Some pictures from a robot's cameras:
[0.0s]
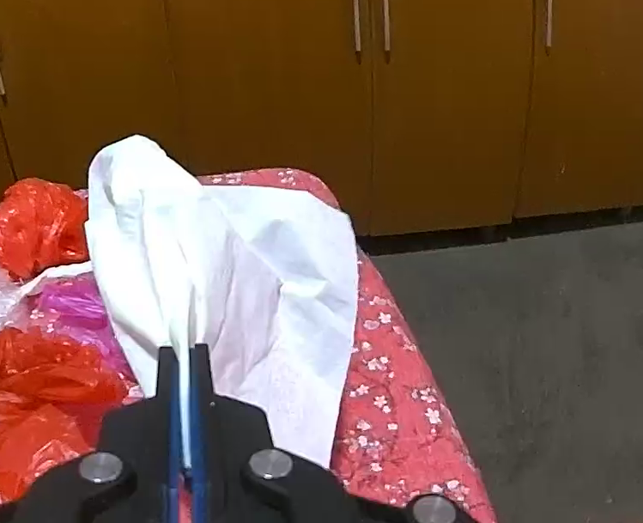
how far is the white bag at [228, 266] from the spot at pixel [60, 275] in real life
I get 172mm.
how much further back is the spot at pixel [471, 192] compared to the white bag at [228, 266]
1038mm farther.
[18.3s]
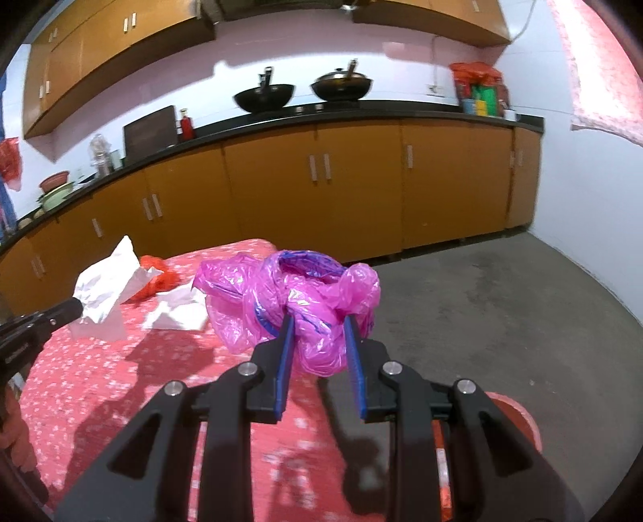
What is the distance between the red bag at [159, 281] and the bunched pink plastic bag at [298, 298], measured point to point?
My estimate is 355mm.
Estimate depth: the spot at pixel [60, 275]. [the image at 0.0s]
Roughly 267mm.
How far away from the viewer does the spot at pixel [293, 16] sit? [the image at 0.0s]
About 901mm.
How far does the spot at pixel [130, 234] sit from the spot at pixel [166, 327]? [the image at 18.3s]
Approximately 974mm.
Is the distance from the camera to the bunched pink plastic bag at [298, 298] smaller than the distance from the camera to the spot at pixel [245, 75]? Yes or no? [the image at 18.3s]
yes
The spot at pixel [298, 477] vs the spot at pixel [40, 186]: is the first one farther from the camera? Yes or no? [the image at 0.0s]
no
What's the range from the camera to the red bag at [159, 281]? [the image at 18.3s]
It's 358mm away.
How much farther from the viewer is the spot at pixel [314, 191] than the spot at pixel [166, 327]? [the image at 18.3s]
717mm.
